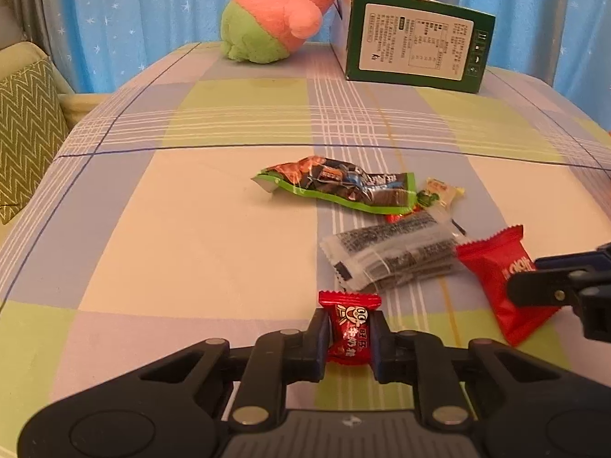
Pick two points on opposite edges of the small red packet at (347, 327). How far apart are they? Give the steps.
True size ≈ 3.2 cm
Opposite edges: (345, 364), (350, 293)
Size in pixels = √((350 - 345)² + (364 - 293)²) = 71 px
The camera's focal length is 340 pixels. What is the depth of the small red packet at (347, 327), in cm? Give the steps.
Depth = focal length · true size / size in pixels = 340 · 3.2 / 71 = 15.3 cm
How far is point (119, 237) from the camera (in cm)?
19.4
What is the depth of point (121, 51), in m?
0.796
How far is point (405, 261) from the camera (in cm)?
18.0
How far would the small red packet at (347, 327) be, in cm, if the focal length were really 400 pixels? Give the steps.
Depth = focal length · true size / size in pixels = 400 · 3.2 / 71 = 18.0 cm
